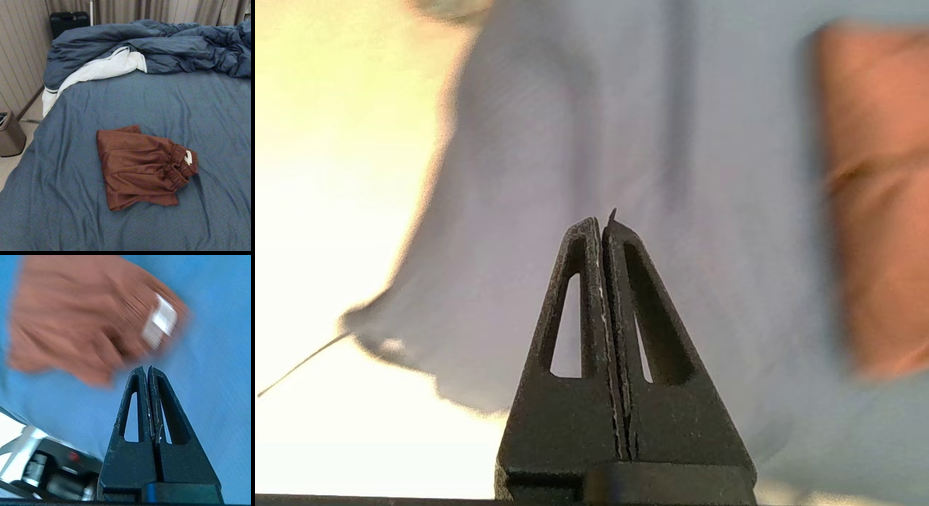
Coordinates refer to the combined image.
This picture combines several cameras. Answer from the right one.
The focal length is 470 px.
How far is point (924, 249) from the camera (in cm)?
36.4
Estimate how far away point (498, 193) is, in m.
0.350
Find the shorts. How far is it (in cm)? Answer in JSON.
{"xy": [918, 201], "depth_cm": 35.9}
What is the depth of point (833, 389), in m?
0.378
